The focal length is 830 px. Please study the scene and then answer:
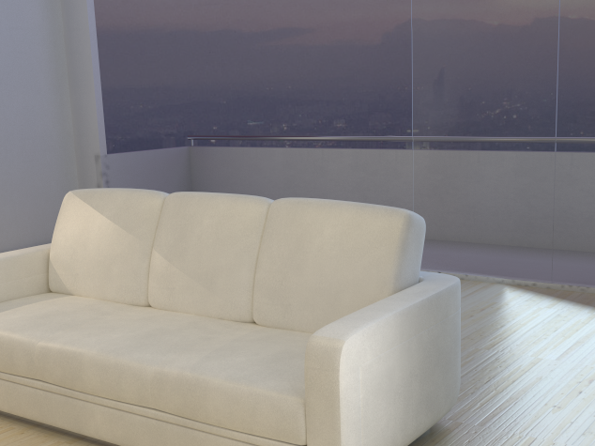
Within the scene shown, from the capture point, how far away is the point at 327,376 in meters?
2.39

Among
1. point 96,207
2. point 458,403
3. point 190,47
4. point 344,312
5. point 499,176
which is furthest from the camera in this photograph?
point 190,47

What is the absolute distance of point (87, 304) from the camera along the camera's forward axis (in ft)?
12.0

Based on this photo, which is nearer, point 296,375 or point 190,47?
point 296,375

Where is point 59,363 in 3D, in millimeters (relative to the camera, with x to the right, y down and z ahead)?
(-878, 522, 3100)

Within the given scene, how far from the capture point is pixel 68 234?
12.8 ft

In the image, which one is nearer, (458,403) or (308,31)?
(458,403)

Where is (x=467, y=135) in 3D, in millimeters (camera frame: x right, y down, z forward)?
(1112, -569, 5428)

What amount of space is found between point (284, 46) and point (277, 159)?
3.44 metres

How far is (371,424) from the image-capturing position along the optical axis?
8.29ft

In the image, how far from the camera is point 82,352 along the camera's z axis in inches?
120

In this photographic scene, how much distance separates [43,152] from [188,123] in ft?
11.8

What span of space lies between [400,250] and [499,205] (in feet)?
8.60

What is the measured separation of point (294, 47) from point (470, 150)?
5755mm

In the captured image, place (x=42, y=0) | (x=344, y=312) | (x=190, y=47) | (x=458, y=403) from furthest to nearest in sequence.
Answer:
1. (x=190, y=47)
2. (x=42, y=0)
3. (x=458, y=403)
4. (x=344, y=312)

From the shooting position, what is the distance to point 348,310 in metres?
2.98

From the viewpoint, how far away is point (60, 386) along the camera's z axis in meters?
3.15

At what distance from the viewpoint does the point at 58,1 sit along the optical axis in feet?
24.4

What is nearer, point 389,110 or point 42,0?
point 42,0

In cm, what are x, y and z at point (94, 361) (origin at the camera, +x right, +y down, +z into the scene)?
(-72, 49, 299)

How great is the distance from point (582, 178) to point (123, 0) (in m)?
7.19

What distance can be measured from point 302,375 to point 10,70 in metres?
5.35

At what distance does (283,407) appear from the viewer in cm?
250
